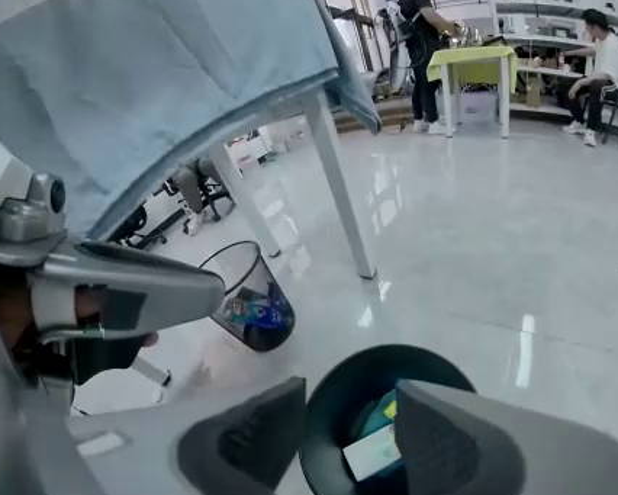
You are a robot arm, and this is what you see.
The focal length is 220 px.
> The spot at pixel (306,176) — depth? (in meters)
About 1.908 metres
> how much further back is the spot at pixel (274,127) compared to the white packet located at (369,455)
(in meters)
About 3.028 metres
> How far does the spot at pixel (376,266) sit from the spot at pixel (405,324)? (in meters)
About 0.256 metres
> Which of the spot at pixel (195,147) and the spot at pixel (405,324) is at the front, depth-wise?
The spot at pixel (195,147)
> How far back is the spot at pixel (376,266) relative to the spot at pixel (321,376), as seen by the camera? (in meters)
About 0.228 metres
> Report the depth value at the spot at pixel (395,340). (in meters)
About 0.495 metres
